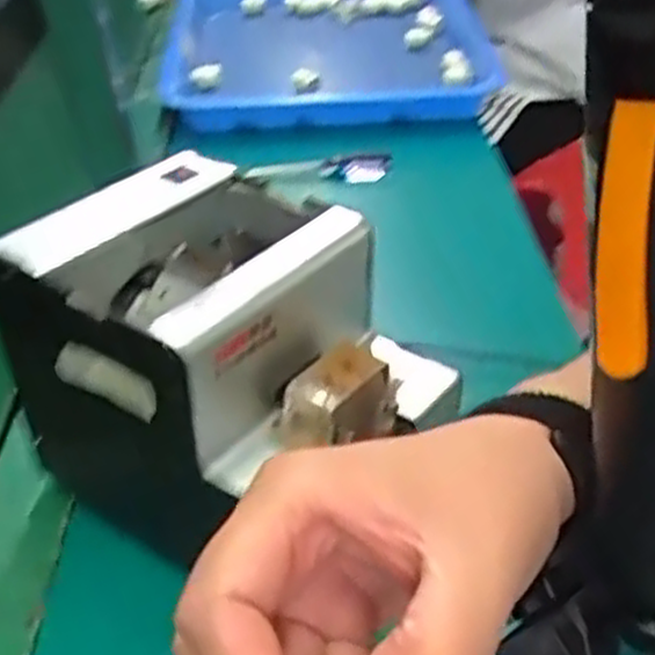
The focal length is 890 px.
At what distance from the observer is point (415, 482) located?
0.23 meters

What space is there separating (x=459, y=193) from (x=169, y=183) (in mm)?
413

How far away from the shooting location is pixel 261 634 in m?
0.21

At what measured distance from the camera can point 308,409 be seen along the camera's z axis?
0.38m

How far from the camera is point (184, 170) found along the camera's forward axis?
446 mm

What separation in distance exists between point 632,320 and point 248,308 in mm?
203

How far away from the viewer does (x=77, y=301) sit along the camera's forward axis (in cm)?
36.9

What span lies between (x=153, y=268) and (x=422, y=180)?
0.41 meters

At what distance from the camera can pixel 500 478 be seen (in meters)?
0.24

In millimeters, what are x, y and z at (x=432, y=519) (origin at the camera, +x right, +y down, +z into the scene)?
(27, 49, 222)

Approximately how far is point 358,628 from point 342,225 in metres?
0.21

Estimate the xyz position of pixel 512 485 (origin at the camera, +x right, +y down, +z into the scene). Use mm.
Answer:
(51, 44, 241)

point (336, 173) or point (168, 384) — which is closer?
point (168, 384)

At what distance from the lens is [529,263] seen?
0.81 metres

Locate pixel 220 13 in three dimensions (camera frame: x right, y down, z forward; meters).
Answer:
(-0.132, -0.390, 1.121)

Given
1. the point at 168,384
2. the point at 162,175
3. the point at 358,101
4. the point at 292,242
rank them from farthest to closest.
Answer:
the point at 358,101 → the point at 162,175 → the point at 292,242 → the point at 168,384

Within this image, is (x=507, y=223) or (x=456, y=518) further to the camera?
(x=507, y=223)

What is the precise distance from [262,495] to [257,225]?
0.829 feet

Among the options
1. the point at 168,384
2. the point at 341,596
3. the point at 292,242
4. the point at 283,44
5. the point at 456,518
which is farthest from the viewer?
the point at 283,44

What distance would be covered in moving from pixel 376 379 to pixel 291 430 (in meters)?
0.04

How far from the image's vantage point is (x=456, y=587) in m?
0.21

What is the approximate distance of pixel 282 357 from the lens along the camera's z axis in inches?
15.51

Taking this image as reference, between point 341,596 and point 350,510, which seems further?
point 341,596
